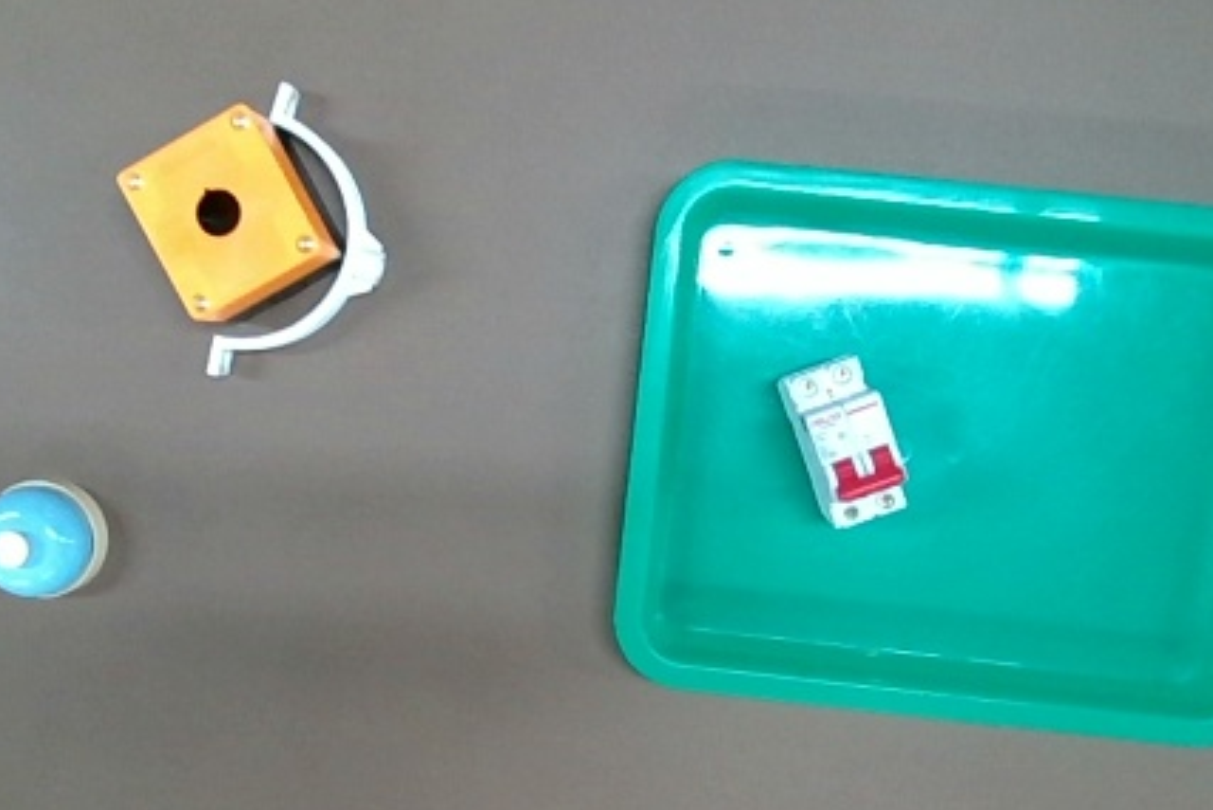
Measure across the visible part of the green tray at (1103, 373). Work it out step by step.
True size ≈ 26.3 cm
Opposite edges: (952, 718), (1009, 187)
Size in the image = sqrt((1009 - 952)^2 + (718 - 187)^2) = 534 px
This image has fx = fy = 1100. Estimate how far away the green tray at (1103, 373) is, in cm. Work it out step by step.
Distance from the camera = focal length * true size / size in the image = 1100 * 26.3 / 534 = 54.2 cm
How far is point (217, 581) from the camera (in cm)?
59.8
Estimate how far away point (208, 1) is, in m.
0.561
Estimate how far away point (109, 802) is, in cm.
61.9
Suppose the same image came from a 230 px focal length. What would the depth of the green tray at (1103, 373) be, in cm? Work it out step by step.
Distance from the camera = focal length * true size / size in the image = 230 * 26.3 / 534 = 11.3 cm
